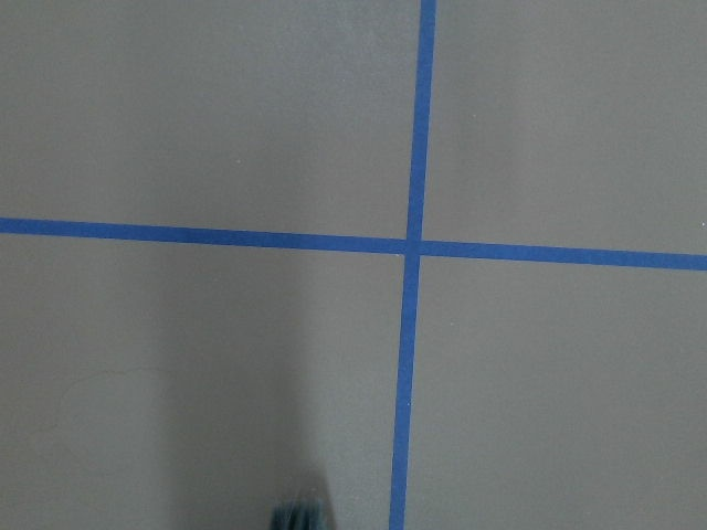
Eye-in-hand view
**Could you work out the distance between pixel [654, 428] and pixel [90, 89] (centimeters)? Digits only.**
42.6

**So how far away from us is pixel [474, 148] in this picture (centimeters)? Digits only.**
32.6

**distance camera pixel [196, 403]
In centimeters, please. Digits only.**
33.4

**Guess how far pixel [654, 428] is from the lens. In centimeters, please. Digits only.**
33.3

